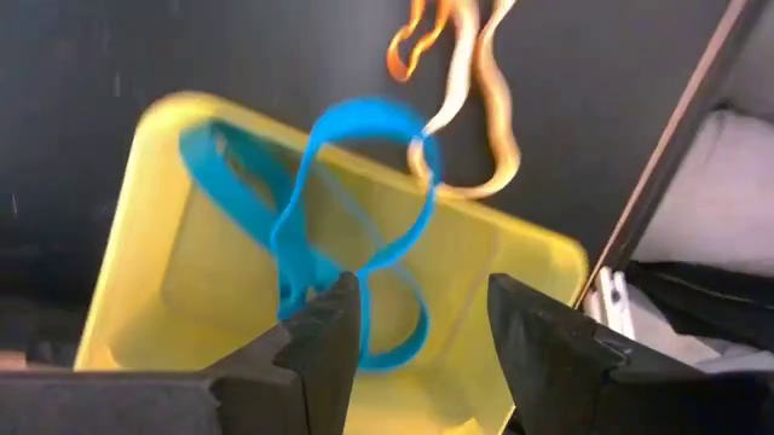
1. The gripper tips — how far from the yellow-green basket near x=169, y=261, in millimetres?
153mm.
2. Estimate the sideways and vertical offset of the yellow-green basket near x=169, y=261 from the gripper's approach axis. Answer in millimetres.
124mm to the left / 32mm down.
